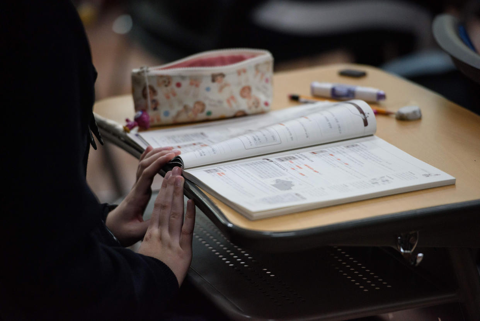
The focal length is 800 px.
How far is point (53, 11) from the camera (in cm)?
75.7
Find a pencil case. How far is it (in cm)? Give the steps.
Position in the image: (205, 86)
Opposite edges: (133, 96), (271, 75)
Apparent size = √((271 − 133)² + (96 − 75)²) = 140 px
True size ≈ 19.1 cm
Depth = focal length × true size / apparent size = 800 × 19.1 / 140 = 109.1 cm
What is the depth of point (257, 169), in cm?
89.8
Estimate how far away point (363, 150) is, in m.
0.95
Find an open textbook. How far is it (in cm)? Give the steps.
Position in the image: (295, 160)
Opposite edges: (135, 138), (454, 179)
Apparent size = √((454 − 135)² + (179 − 138)²) = 322 px
True size ≈ 36.8 cm
Depth = focal length × true size / apparent size = 800 × 36.8 / 322 = 91.4 cm
